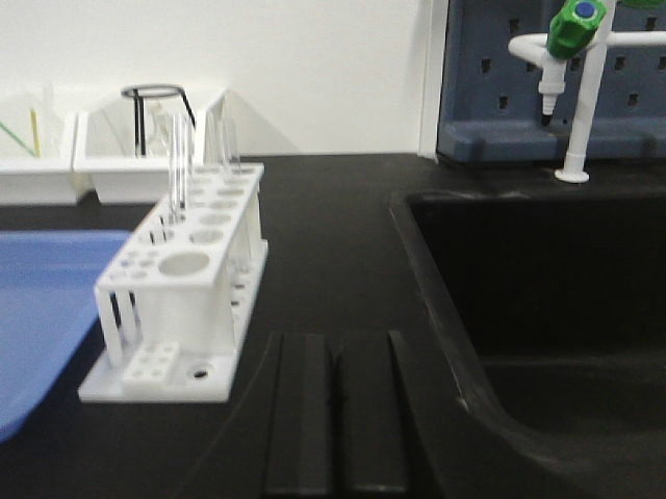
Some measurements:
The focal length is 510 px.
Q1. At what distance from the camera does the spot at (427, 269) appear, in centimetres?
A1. 51.0 cm

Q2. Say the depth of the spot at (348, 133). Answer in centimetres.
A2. 85.7 cm

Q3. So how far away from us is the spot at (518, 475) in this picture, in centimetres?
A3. 7.0 cm

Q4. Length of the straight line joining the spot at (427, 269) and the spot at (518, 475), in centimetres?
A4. 44.5 cm

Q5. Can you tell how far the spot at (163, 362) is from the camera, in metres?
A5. 0.356 m

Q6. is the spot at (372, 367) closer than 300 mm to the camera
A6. yes

